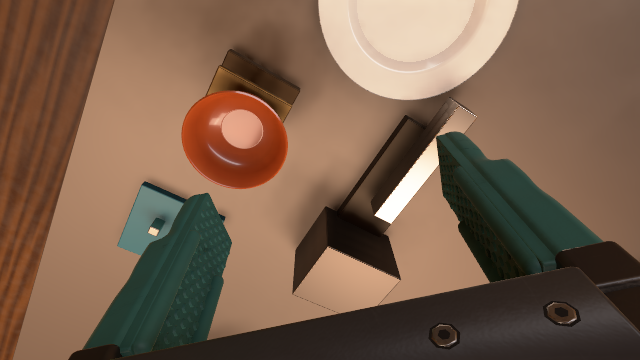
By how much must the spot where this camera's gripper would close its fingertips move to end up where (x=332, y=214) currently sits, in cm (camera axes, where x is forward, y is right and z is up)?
(39.4, 1.6, -4.7)

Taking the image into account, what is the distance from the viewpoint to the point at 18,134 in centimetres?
129.7

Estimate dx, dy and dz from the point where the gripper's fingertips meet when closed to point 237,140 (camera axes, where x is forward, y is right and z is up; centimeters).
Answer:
(26.6, -9.9, 5.1)

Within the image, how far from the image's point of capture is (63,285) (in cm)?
63.0

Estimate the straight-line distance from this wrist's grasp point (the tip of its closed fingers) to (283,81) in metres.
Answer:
0.33

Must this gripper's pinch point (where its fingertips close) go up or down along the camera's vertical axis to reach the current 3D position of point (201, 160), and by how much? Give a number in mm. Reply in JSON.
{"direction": "up", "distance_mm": 27}

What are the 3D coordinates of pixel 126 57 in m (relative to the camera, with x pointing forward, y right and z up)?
(0.453, -0.243, 0.154)

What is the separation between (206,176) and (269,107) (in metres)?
0.11

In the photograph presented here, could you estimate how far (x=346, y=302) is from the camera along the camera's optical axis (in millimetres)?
520

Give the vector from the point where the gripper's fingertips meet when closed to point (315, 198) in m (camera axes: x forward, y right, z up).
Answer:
(0.401, -0.010, -0.023)

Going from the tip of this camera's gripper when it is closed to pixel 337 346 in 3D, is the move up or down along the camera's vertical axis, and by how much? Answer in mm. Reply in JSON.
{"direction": "down", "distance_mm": 22}

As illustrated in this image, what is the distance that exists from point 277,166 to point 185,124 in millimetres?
103

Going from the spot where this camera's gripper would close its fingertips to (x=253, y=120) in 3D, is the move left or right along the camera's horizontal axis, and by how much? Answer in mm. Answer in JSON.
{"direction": "left", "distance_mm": 78}

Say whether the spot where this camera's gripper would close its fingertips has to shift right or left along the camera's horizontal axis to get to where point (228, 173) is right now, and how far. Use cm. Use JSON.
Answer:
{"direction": "left", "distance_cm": 10.8}

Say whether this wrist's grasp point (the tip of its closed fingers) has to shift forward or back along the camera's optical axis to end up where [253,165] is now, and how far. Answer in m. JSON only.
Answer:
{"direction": "forward", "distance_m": 0.269}

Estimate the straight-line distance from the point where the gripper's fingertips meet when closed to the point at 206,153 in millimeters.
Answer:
289

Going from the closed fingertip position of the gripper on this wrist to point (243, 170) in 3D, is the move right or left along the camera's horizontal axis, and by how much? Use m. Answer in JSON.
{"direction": "left", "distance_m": 0.092}

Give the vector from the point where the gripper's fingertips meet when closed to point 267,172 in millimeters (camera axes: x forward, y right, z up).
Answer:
(251, -62, 14)

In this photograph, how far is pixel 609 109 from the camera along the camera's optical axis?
49.4cm

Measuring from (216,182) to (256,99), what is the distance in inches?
4.17
